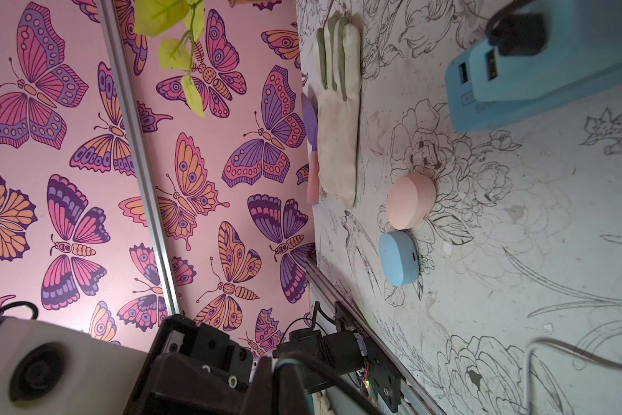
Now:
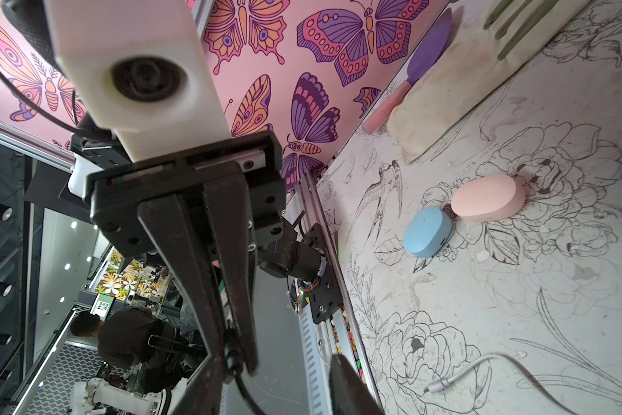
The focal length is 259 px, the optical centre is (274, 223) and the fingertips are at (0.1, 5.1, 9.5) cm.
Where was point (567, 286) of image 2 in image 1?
[516, 232]
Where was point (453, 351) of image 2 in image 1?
[503, 364]
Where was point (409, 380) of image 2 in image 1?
out of view
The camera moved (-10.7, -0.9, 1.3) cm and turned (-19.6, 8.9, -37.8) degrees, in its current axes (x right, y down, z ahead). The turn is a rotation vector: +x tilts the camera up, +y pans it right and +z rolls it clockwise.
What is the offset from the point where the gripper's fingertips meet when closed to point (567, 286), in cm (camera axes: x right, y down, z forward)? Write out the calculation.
In image 1: (516, 232)
Lens distortion: small
With the camera's turn undone = (516, 232) rotated by (19.6, -8.9, 37.8) degrees = (423, 268)
Shift in x = 423 − 567 = -144 px
Pixels from centre = 423 − 274 = 149 px
Depth = (focal length × move right − pixels from centre × move ahead) / shift = (259 × (-10.7) − 149 × 1.3) / (-144) = (-2771.3 − 193.7) / (-144) = -2965 / (-144) = 20.6 cm
Right of the camera ≈ 23.3 cm
Down from the camera ≈ 4.7 cm
From the fingertips = (right, down, depth) − fingertips = (23.3, 4.7, 20.6) − (0.1, 5.1, 9.5) = (23.2, -0.4, 11.1) cm
Is that point where the fingertips would close? no
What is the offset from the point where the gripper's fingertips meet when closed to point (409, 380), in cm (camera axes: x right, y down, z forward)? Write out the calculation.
In image 1: out of view, so can't triangulate
Depth ≈ 28.8 cm
Right of the camera ≈ 15.1 cm
Down from the camera ≈ 16.3 cm
From the fingertips = (right, down, depth) − fingertips = (15.1, 16.3, 28.8) − (0.1, 5.1, 9.5) = (15.0, 11.2, 19.3) cm
Is that point where the fingertips would close? no
